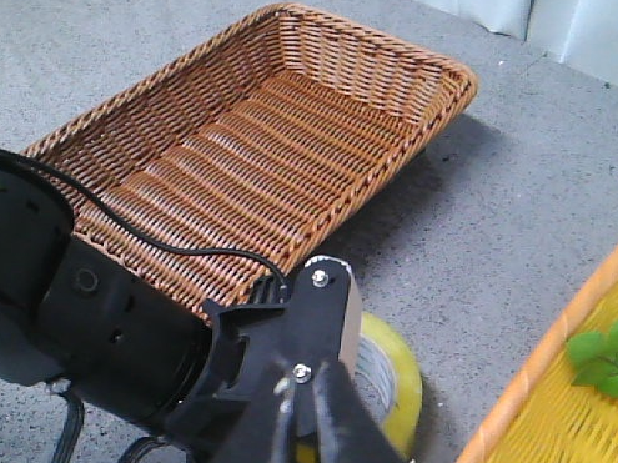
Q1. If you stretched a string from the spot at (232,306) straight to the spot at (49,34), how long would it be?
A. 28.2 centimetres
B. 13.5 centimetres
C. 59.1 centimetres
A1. C

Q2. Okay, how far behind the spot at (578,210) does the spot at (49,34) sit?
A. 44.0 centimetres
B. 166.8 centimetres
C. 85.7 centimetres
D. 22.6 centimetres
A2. D

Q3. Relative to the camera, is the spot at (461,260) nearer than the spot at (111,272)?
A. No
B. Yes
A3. A

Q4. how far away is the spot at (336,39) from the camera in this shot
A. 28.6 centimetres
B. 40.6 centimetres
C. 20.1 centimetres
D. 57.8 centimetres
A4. D

